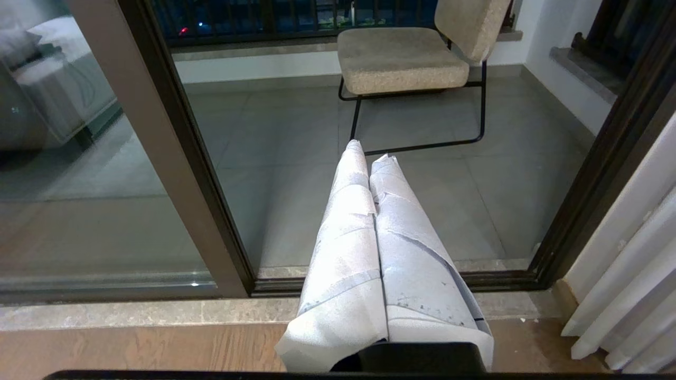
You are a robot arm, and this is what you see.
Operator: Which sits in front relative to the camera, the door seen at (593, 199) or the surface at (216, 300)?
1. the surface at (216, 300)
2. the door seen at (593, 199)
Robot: 2.
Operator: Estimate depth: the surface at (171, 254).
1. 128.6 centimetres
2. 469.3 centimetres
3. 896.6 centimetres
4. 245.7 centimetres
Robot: 1.
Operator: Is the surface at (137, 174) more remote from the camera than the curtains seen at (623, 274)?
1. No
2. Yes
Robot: 2.
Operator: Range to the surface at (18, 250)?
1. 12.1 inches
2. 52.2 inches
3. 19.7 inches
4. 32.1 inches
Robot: 2.
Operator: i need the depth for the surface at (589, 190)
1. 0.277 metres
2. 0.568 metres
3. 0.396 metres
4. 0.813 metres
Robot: 4.
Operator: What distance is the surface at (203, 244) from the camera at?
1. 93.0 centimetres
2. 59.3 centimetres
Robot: 1.
